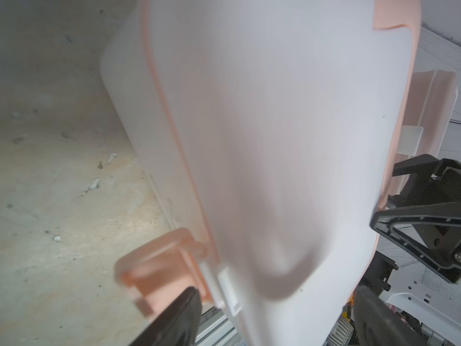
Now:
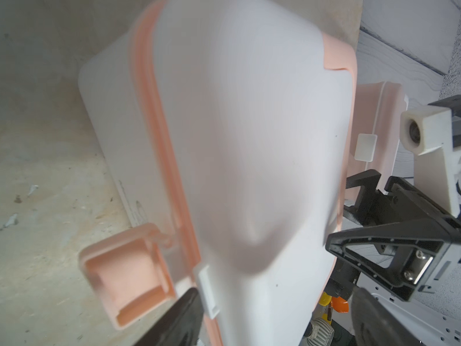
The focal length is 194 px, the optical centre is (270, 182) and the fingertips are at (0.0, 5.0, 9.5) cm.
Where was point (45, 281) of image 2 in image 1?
[116, 243]
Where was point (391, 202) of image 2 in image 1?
[443, 187]
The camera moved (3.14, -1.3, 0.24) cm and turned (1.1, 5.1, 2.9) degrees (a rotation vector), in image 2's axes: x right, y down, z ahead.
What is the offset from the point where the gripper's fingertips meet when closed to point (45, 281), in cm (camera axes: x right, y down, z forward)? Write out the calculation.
Same point in image 1: (116, 243)
Lens distortion: small
Corrected for the turn = (116, 243) rotated by (-1.1, -5.1, -2.9) degrees = (88, 261)
Parallax in x = 88 − 45 = 43 px
Pixels from centre = 88 − 270 = -182 px
Depth = (focal length × move right − pixels from centre × move ahead) ÷ parallax = (194 × 3.14 − (-182) × 0.24) ÷ 43 = (609.16 − (-43.68)) ÷ 43 = 652.84 ÷ 43 = 15.2 cm
Right of the camera ≈ -17.8 cm
Down from the camera ≈ 7.2 cm
Offset = (right, down, depth) − fingertips = (-17.8, 7.2, 15.2) − (0.0, 5.0, 9.5) = (-17.8, 2.2, 5.7) cm
Between the fingers? no
